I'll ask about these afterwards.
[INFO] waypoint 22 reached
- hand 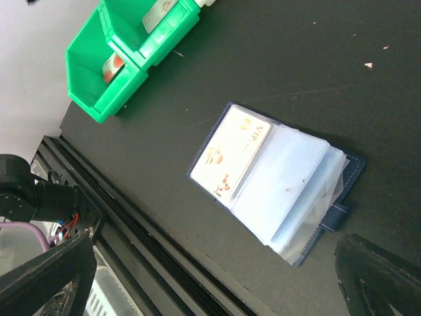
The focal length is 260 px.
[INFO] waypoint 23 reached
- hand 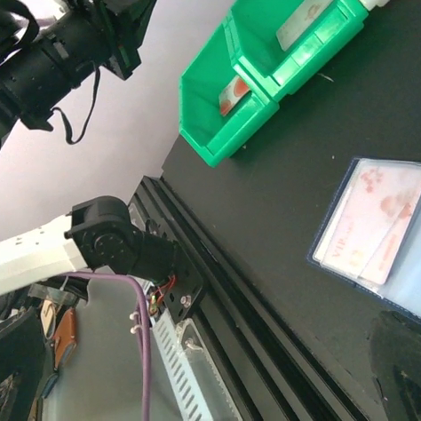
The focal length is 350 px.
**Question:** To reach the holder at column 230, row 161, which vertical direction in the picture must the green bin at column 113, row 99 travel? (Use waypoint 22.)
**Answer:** down

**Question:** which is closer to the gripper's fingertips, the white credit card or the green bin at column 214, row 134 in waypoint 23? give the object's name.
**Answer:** white credit card

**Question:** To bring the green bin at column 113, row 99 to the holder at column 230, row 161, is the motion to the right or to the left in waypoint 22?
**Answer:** right

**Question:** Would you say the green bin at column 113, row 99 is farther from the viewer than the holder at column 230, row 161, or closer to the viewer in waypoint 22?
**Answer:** farther

